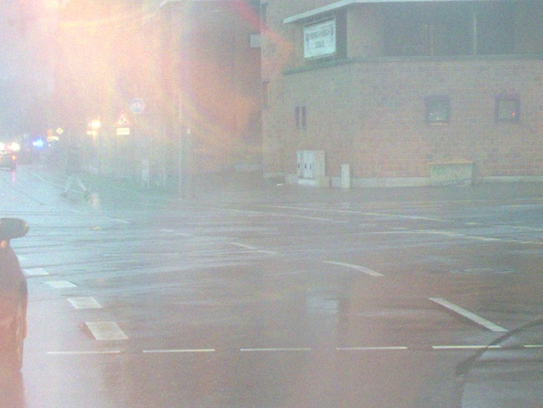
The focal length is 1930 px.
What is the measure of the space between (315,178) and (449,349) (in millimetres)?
59752

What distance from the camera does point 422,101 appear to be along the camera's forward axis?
66508mm

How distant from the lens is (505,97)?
6616 cm

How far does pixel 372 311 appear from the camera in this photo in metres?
68.4

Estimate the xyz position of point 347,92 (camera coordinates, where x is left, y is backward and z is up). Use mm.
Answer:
(-2784, -70572, 4063)

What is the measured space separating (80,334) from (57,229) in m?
0.55

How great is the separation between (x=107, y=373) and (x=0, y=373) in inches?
20.6

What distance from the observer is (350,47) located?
231 feet

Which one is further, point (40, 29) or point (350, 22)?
point (350, 22)

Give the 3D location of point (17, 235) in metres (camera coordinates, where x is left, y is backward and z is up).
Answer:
(1.26, -9.63, -0.16)

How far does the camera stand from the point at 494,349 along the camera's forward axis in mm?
14103

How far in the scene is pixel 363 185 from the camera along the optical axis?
6706 cm

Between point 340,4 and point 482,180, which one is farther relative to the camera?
point 340,4

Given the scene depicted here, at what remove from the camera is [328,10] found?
238ft

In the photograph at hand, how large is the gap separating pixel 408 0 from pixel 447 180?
6.32 metres

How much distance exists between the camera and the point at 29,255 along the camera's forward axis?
9.61 m

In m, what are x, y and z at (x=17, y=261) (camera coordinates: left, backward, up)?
(1.26, -9.62, -0.28)

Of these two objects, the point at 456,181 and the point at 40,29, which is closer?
the point at 40,29

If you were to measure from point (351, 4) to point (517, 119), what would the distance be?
760 centimetres

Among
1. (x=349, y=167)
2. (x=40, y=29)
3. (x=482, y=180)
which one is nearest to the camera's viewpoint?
(x=40, y=29)

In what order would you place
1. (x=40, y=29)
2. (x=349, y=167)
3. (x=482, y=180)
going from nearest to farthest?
(x=40, y=29)
(x=482, y=180)
(x=349, y=167)

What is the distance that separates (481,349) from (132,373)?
16.6 ft

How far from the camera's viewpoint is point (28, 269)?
9652mm
